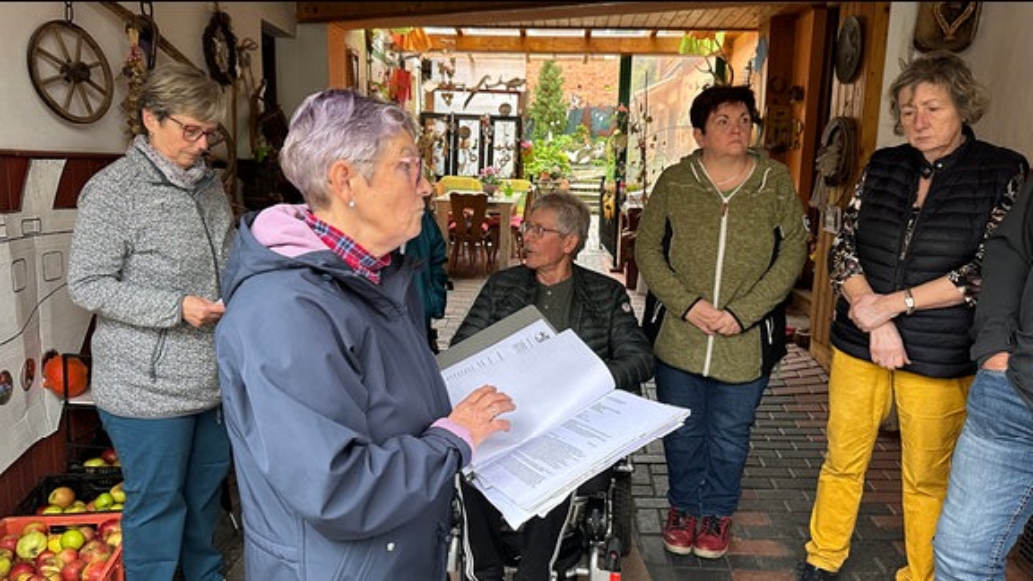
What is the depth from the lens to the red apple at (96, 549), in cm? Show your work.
Edge pixels: (79, 550), (113, 548)
Physical span parallel to the image plane ≈ 9.4 cm
Apparent span = √((113 − 79)² + (550 − 548)²) = 34 px
Focal length ≈ 760 px
Distance = focal length × physical span / apparent span = 760 × 9.4 / 34 = 210.1 cm
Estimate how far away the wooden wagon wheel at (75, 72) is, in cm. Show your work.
Edge pixels: (71, 22), (71, 123)
Physical span parallel to the image plane ≈ 33.4 cm
Apparent span = 123 − 22 = 101 px
Distance = focal length × physical span / apparent span = 760 × 33.4 / 101 = 251.3 cm
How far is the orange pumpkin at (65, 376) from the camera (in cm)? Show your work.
Edge pixels: (42, 375), (89, 375)
Physical span parallel to the image plane ≈ 14.8 cm
Apparent span = 89 − 42 = 47 px
Distance = focal length × physical span / apparent span = 760 × 14.8 / 47 = 239.3 cm
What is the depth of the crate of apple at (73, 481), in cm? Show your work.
Edge pixels: (12, 513), (121, 478)
Physical span parallel to the image plane ≈ 36.1 cm
Apparent span = √((121 − 12)² + (513 − 478)²) = 114 px
Distance = focal length × physical span / apparent span = 760 × 36.1 / 114 = 240.7 cm
